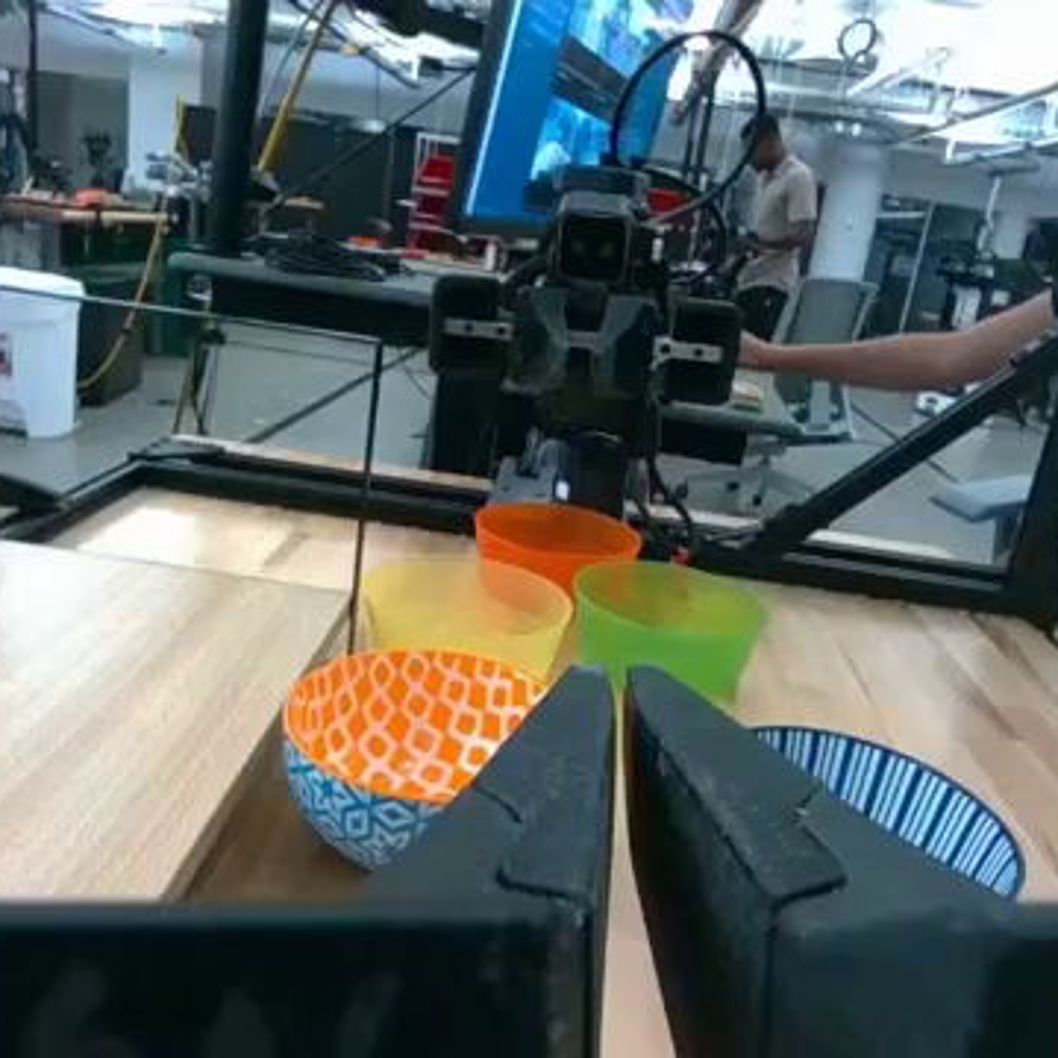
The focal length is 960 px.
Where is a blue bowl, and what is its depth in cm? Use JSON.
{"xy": [880, 780], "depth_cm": 39.8}
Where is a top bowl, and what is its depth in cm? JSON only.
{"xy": [518, 524], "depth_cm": 70.6}
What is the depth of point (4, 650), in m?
0.415
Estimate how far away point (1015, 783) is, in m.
0.514
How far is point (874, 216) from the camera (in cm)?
451.6
